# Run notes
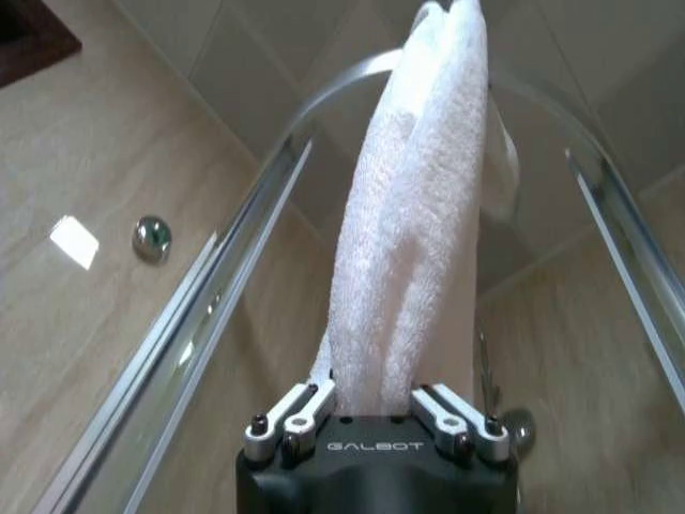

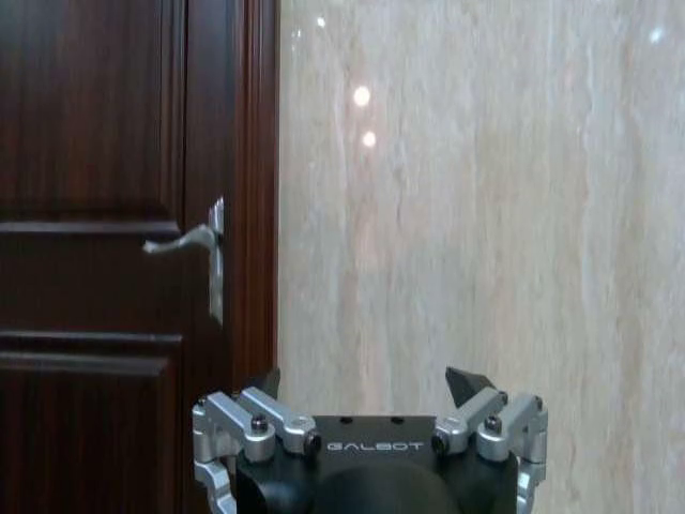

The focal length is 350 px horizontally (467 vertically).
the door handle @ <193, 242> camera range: 51.1 cm.
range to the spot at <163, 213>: 55.9 cm.
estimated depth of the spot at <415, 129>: 42.3 cm.
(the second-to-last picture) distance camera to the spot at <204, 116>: 126.9 cm.
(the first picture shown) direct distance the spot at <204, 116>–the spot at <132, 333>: 69.6 cm.
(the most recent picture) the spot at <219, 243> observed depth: 53.2 cm.
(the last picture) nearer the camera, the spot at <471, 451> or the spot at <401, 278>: The spot at <471, 451>.
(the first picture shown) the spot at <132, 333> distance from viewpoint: 81.5 cm.
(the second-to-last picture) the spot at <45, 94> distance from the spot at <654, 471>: 153.7 cm.
